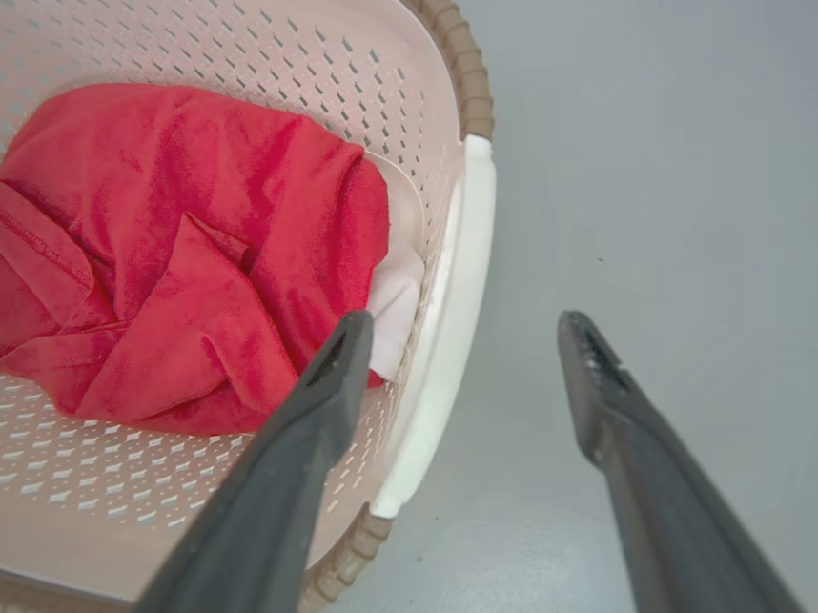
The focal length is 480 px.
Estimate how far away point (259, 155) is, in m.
0.27
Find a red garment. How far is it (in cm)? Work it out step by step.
Location: (164, 243)
Edge pixels: (114, 420), (199, 90)
Size in the image = sqrt((199 - 114)^2 + (420 - 90)^2) = 341 px
Physical size ≈ 18.6 cm
Distance from the camera = focal length * physical size / size in the image = 480 * 18.6 / 341 = 26.2 cm
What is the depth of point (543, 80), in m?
0.33
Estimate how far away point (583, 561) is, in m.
0.29
